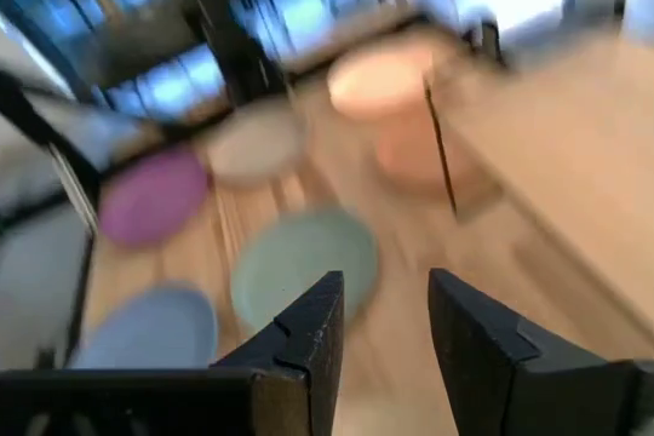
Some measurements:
Q1. Is the teal plate at pixel (x=316, y=242) inside 980 mm of the manipulator's finger tips? Write 1 for yes and 0 for no.
A1. 1

